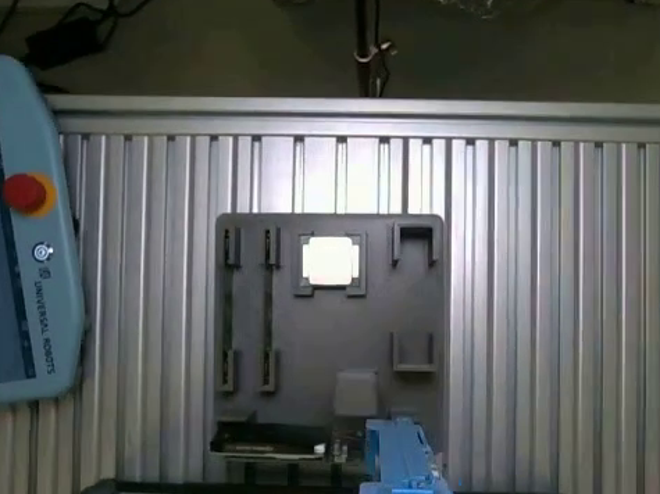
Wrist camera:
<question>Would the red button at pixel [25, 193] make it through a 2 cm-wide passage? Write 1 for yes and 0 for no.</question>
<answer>0</answer>
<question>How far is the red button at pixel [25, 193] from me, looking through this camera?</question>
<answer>447 mm.</answer>
